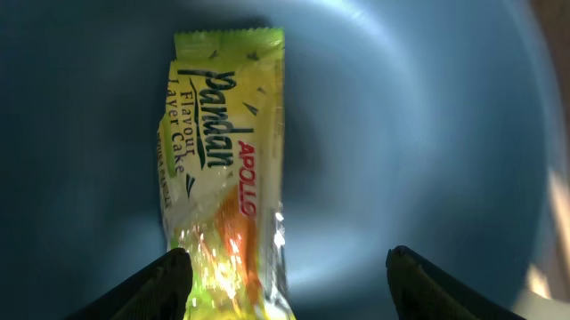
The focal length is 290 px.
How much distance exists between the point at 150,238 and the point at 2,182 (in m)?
0.053

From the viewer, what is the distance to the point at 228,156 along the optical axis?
0.114 meters

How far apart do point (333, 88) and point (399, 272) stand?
0.305 feet

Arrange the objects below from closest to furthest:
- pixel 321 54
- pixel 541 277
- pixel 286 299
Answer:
pixel 286 299 < pixel 321 54 < pixel 541 277

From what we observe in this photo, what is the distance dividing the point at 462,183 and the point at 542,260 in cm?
10.9

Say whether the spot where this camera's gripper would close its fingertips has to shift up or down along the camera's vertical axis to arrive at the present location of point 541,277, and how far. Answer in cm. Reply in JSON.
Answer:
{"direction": "down", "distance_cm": 4.0}

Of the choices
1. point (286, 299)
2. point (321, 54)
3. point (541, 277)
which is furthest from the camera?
point (541, 277)

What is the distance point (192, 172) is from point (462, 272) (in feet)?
0.402

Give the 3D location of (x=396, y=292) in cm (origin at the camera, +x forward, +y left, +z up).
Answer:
(8.3, -3.2, -3.8)

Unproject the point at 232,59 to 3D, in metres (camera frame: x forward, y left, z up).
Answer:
(0.117, 0.022, 0.041)

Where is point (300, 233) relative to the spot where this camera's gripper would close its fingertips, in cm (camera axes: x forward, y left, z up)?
(4.7, -0.8, -0.2)

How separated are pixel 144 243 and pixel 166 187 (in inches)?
1.11

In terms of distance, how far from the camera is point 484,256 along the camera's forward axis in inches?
4.74

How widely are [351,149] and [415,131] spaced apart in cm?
3.2

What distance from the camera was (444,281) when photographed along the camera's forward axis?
0.069 meters

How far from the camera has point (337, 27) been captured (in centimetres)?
13.0

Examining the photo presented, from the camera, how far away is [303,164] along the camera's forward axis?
0.466 feet

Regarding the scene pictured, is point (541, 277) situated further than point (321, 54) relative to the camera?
Yes

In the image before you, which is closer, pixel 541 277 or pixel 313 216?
pixel 313 216

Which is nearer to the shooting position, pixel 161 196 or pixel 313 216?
pixel 161 196

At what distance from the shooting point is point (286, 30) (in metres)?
0.131

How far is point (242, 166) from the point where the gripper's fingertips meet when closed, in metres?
0.040

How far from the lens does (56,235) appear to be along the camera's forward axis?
0.107m

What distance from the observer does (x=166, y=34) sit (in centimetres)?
11.6

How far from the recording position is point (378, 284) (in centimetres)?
14.3

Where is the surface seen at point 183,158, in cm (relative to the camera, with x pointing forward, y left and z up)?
(11.5, 4.1, 0.1)

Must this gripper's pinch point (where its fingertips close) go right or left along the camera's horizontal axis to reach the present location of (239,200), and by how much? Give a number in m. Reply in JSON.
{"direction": "left", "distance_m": 0.018}
